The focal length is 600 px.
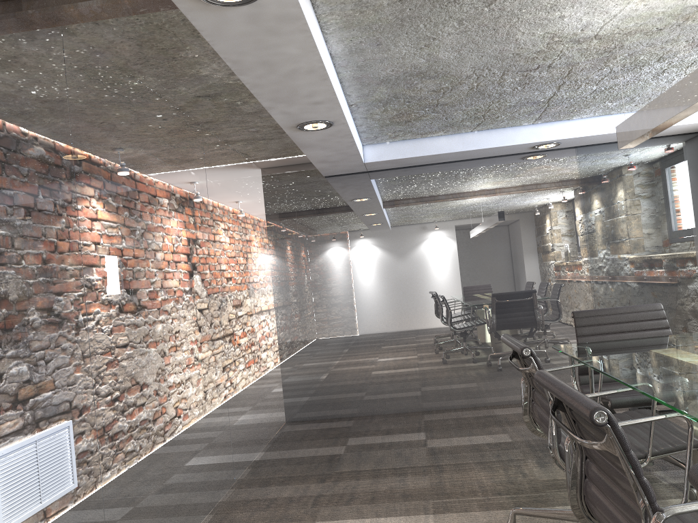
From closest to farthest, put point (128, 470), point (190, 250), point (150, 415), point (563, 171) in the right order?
1. point (128, 470)
2. point (150, 415)
3. point (190, 250)
4. point (563, 171)

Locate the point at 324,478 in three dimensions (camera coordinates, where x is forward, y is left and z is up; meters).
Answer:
(3.50, 0.14, -1.26)

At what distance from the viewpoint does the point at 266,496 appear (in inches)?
129

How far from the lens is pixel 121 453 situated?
7.52 ft

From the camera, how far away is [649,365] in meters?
2.19

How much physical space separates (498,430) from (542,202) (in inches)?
74.2

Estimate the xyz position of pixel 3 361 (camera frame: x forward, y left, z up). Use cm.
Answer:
(169, 97, -28)

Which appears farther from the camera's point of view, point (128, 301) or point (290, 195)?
point (290, 195)

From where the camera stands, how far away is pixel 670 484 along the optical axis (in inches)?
114

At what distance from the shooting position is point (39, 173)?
1.95m

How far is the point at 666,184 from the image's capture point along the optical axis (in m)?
4.78

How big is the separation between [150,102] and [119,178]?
0.59m

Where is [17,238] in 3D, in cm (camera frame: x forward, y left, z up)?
(181, 99, 7)

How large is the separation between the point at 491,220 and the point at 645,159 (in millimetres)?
1297

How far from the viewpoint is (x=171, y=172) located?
310 cm

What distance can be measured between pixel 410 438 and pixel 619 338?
162 cm

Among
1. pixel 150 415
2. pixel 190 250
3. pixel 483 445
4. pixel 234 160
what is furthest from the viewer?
pixel 234 160

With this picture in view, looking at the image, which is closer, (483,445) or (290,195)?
(483,445)

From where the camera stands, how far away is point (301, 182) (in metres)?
5.09

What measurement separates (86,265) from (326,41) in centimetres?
134

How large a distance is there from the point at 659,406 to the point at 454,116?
2538 mm

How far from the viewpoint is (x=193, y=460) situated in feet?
9.78
